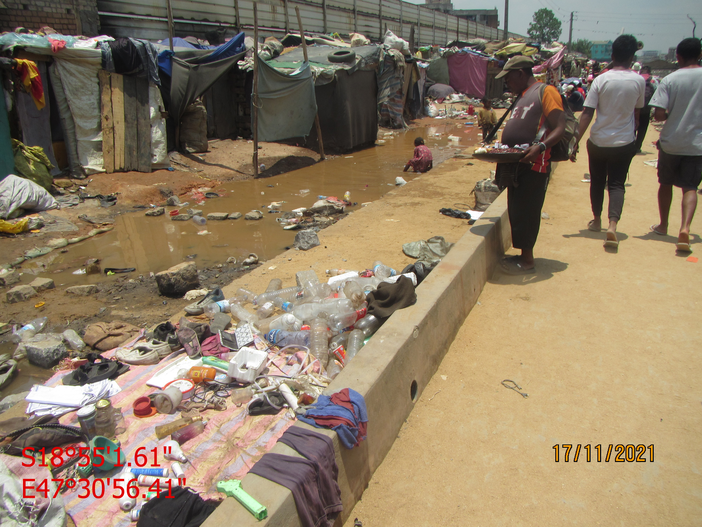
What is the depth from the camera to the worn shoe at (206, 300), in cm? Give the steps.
Opposite edges: (187, 313), (222, 291)
Real size across the line of sight ≈ 37.7 cm
Size in pixels = √((222 - 187)² + (313 - 291)²) = 41 px
Focal length ≈ 440 px
Distance = focal length · real size / size in pixels = 440 · 37.7 / 41 = 404.6 cm
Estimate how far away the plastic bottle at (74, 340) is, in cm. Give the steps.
Opposite edges: (65, 330), (81, 351)
Real size across the line of sight ≈ 22.4 cm
Size in pixels = √((81 - 65)² + (351 - 330)²) = 26 px
Distance = focal length · real size / size in pixels = 440 · 22.4 / 26 = 379.1 cm
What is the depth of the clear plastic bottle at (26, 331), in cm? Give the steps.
Opposite edges: (10, 335), (46, 324)
Real size across the line of sight ≈ 34.7 cm
Size in pixels = √((46 - 10)² + (335 - 324)²) = 38 px
Distance = focal length · real size / size in pixels = 440 · 34.7 / 38 = 401.8 cm
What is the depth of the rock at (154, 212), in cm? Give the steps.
Opposite edges: (145, 212), (165, 212)
Real size across the line of sight ≈ 34.6 cm
Size in pixels = 165 - 145 = 20 px
Distance = focal length · real size / size in pixels = 440 · 34.6 / 20 = 761.2 cm
